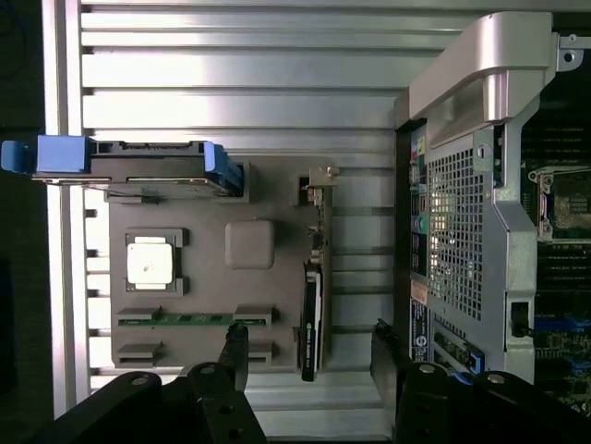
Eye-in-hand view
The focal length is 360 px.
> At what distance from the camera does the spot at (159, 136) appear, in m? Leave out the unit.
0.360
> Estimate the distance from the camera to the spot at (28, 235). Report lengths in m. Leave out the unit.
1.229
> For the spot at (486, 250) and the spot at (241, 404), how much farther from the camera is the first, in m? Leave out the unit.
0.136
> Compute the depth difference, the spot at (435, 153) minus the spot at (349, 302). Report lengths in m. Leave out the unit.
-0.070
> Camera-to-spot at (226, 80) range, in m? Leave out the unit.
0.359
